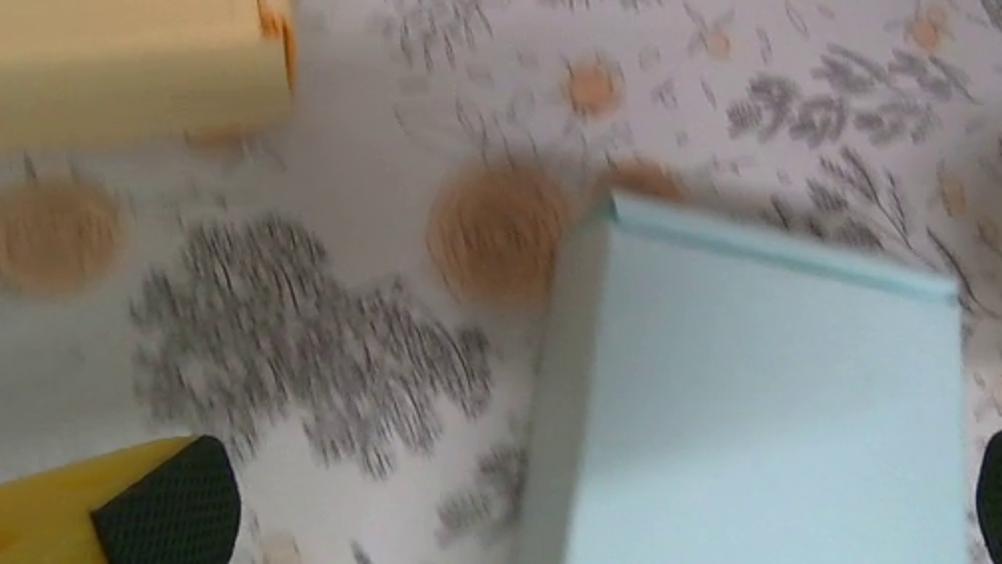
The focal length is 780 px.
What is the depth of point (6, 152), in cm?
17.7
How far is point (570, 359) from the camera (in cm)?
18.3
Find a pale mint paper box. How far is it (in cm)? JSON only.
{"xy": [748, 493], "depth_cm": 17.1}
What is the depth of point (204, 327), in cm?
18.2
